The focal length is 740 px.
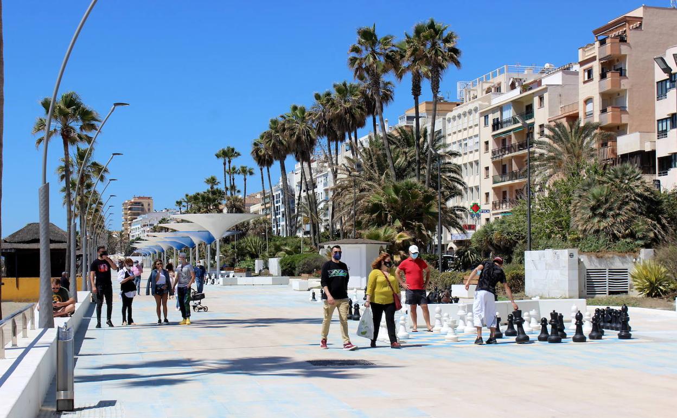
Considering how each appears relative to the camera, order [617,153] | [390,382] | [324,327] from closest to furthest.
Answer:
[390,382], [324,327], [617,153]

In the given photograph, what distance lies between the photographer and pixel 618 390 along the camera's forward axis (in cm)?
856

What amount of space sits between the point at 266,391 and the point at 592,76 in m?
53.4

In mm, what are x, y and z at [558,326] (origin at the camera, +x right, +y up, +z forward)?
(4006, -2139, 13539)

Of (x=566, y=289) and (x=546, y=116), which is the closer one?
(x=566, y=289)

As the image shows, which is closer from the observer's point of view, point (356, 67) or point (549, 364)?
point (549, 364)

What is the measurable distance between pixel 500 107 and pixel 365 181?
23816mm

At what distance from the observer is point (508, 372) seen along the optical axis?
33.1ft

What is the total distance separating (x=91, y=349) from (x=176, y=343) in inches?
60.8

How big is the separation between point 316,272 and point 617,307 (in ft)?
110

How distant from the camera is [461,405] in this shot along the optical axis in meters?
7.60

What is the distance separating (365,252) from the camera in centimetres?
3453

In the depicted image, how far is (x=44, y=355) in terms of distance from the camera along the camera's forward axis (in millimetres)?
8406

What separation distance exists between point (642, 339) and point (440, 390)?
744 centimetres

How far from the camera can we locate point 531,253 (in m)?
29.5

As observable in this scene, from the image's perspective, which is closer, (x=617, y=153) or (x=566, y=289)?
(x=566, y=289)

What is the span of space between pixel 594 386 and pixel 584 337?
5.18 meters

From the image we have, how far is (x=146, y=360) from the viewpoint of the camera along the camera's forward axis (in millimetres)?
11711

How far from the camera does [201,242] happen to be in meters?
68.0

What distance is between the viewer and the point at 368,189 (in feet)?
180

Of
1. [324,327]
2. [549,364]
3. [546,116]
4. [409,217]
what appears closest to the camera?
[549,364]

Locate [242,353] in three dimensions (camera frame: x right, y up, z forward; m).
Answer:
(-1.62, -2.43, 12.55)

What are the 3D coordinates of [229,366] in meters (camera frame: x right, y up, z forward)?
(-1.60, -2.30, 10.87)
